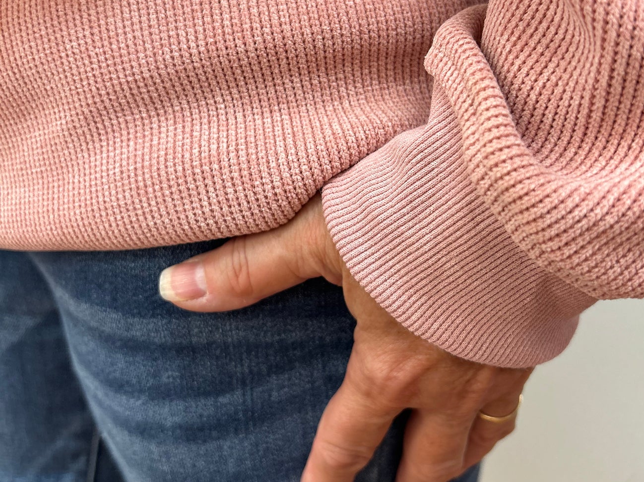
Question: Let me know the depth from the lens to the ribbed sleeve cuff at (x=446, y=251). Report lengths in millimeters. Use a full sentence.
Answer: From the lens, the ribbed sleeve cuff at (x=446, y=251) is about 348mm away.

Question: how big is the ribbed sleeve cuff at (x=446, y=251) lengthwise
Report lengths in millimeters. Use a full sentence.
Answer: Based on the photo, the length of the ribbed sleeve cuff at (x=446, y=251) is estimated at 97mm.

